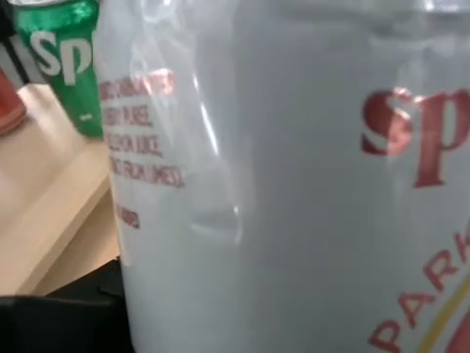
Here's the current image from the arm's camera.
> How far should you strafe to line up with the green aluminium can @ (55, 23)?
Left: 152 millimeters.
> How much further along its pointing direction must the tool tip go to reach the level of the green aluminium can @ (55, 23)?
152 millimeters.
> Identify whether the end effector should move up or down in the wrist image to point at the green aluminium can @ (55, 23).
Up.
